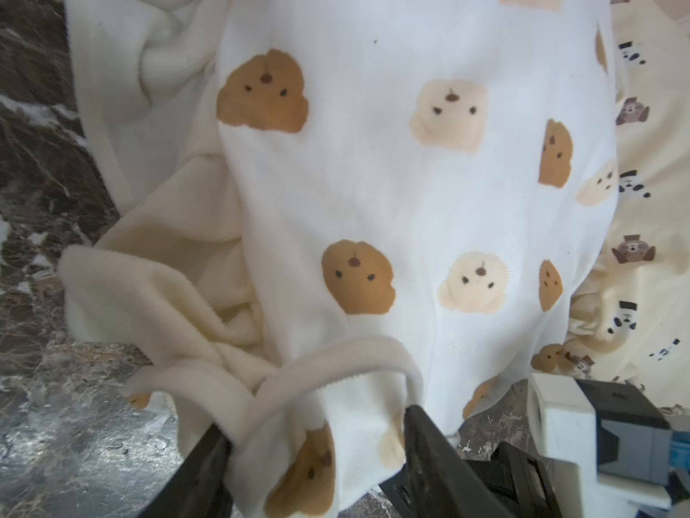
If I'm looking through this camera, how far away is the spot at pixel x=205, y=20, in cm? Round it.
The depth is 14 cm.
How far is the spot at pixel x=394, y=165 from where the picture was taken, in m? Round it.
About 0.12 m.
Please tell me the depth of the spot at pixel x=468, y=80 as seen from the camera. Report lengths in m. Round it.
0.13 m or so.
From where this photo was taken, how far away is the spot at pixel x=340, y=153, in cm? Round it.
Roughly 12 cm from the viewpoint.
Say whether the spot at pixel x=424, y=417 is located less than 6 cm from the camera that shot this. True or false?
False
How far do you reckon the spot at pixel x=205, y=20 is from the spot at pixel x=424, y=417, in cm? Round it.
It's about 19 cm.
